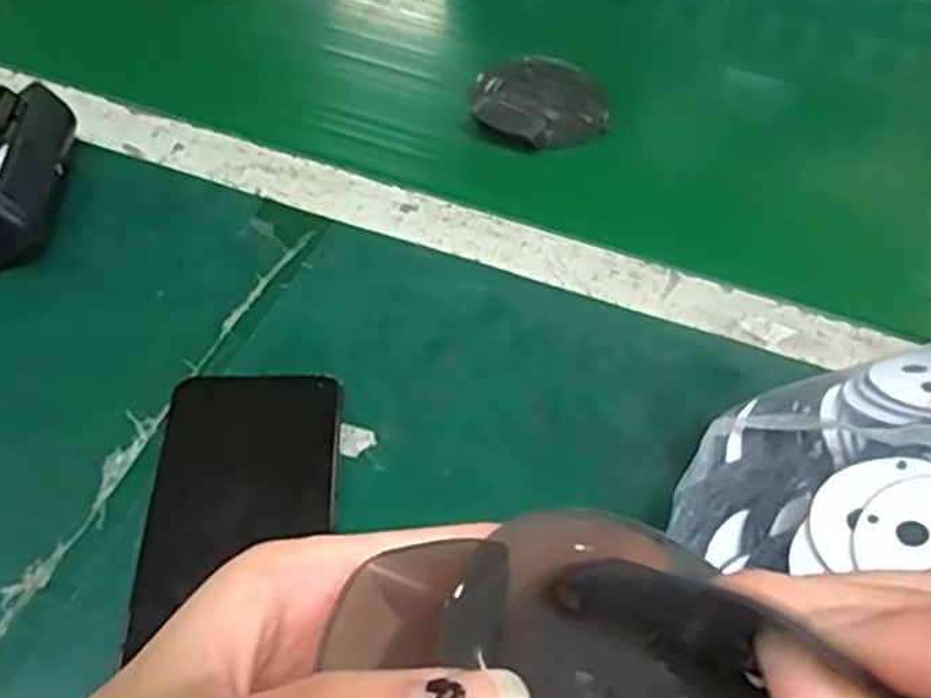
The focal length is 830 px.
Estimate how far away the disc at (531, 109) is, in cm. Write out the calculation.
Endpoints: (468, 103), (610, 104)
Actual size ≈ 9.0 cm
Size in pixels = √((610 − 468)² + (104 − 103)²) = 142 px
Distance from the camera = focal length × actual size / size in pixels = 830 × 9.0 / 142 = 52.6 cm
